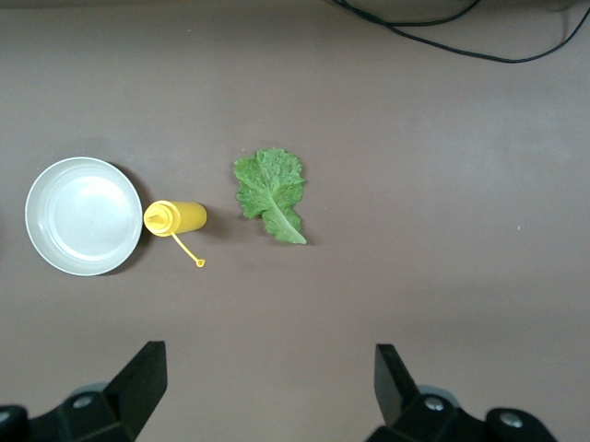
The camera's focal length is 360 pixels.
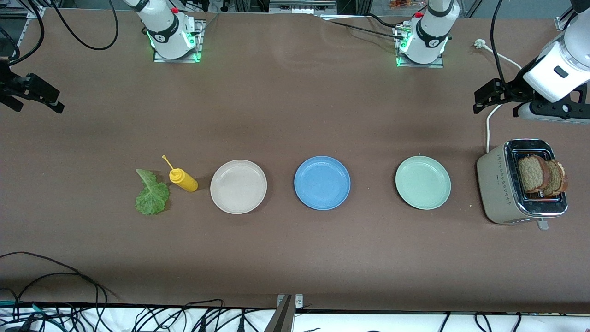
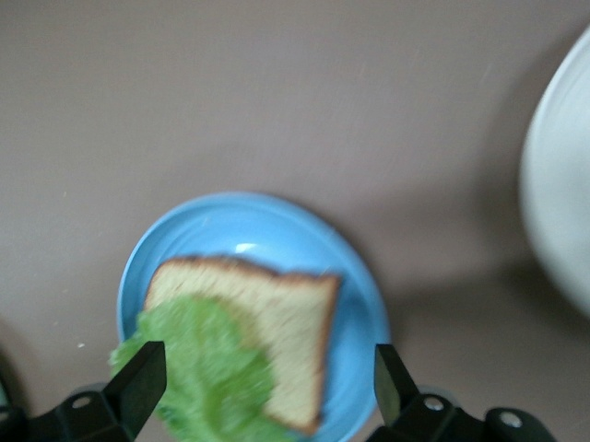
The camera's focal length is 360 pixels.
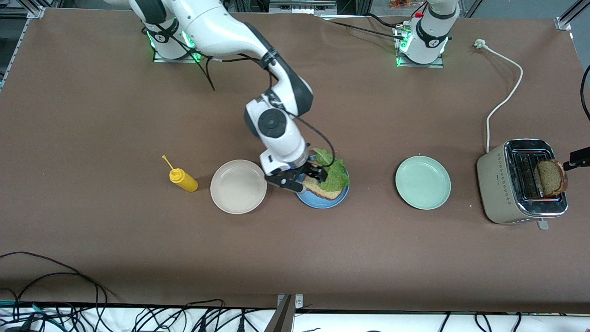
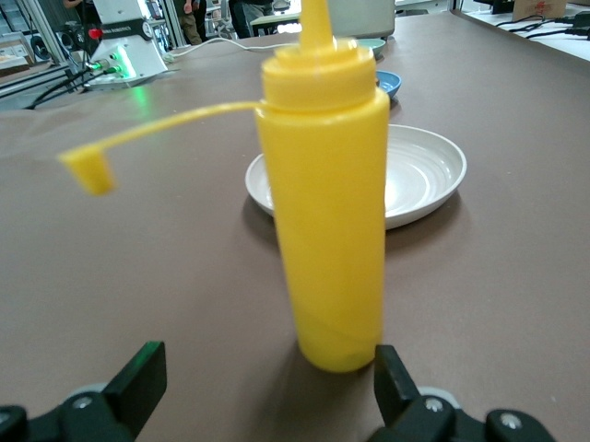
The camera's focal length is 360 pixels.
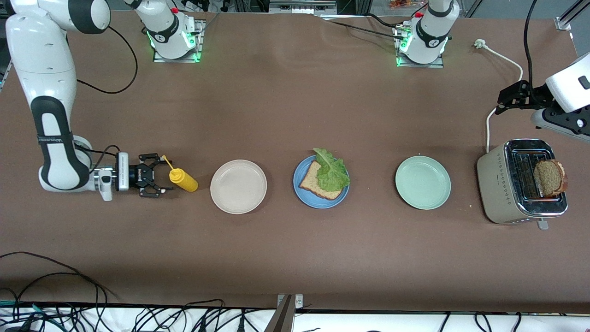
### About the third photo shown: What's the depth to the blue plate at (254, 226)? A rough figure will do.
24 centimetres

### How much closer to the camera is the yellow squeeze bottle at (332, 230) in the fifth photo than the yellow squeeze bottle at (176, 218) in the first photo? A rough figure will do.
31 centimetres

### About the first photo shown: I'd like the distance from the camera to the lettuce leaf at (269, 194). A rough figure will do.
58 centimetres

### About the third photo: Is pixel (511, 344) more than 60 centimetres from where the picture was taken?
Nope

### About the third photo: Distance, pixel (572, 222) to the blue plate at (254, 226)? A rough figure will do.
18 centimetres

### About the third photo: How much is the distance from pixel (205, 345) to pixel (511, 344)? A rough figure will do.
19 centimetres

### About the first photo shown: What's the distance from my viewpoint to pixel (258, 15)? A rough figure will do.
58 centimetres

